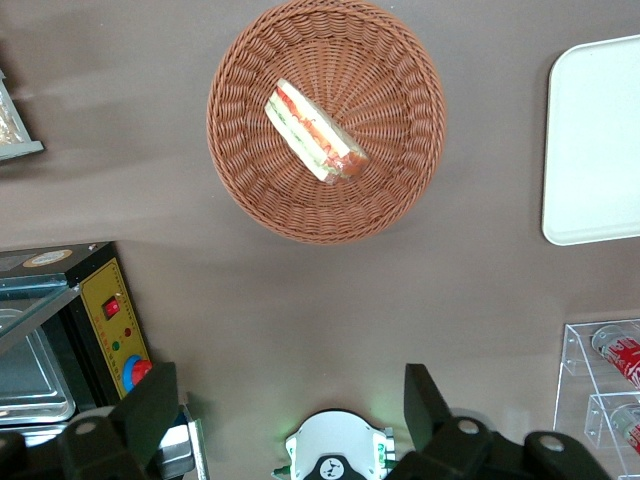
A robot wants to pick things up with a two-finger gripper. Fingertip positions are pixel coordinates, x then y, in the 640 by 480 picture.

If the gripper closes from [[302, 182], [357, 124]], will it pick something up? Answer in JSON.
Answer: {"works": true}

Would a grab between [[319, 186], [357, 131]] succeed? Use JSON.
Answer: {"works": true}

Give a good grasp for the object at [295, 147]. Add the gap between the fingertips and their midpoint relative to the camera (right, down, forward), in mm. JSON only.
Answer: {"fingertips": [[288, 168], [343, 112]], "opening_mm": 87, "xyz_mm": [-8, -117, 436]}

